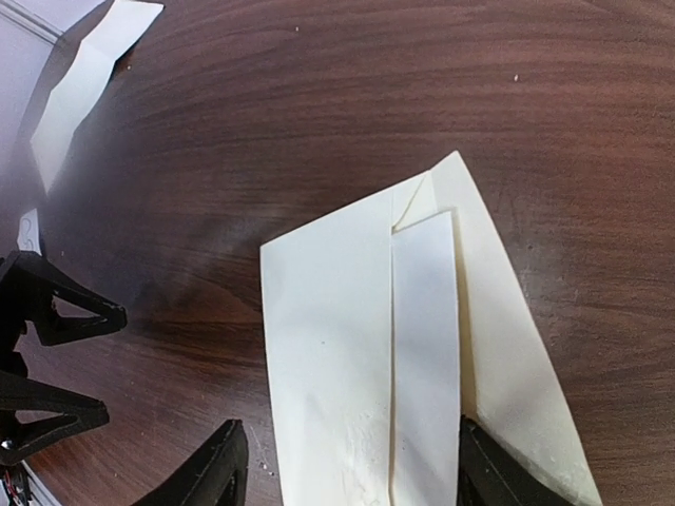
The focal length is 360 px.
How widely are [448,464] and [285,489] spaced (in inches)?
4.23

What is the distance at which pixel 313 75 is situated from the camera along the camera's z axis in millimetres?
201

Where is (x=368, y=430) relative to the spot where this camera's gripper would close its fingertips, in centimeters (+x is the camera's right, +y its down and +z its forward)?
(0.8, 1.2, 2.9)

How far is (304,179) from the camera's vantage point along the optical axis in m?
0.19

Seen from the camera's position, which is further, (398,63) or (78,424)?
(398,63)

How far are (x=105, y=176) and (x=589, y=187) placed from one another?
0.35 m

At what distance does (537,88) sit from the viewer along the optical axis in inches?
6.01

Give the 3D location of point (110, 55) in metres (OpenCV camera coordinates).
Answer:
(-0.275, -0.231, 0.318)

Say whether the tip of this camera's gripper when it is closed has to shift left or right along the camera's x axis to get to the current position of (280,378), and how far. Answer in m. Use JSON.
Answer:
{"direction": "left", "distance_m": 0.029}

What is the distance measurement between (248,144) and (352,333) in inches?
5.45

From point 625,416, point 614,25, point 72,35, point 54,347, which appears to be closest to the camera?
point 625,416

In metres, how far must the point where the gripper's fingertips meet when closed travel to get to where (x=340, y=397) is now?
0.04

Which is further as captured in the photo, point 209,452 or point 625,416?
point 625,416

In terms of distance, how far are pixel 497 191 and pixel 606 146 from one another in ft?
0.21

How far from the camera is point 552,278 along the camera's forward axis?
0.454ft

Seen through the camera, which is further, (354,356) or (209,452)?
(354,356)

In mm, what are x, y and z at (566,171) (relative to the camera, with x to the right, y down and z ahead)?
(105, -37, 142)

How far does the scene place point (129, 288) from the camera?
228mm

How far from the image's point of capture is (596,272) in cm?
13.1

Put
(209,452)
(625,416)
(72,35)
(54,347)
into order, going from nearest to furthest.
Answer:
1. (209,452)
2. (625,416)
3. (54,347)
4. (72,35)

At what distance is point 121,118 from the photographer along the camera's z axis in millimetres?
275

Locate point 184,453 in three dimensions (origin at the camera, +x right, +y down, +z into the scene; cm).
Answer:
(-10.2, 13.0, 18.9)

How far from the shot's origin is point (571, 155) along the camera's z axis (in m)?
0.14

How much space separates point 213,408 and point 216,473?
131 mm

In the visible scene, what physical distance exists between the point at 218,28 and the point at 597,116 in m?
0.28

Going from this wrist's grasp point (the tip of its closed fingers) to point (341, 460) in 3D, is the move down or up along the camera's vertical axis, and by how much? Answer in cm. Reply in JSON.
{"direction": "down", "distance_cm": 2.8}

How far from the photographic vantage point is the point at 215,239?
204mm
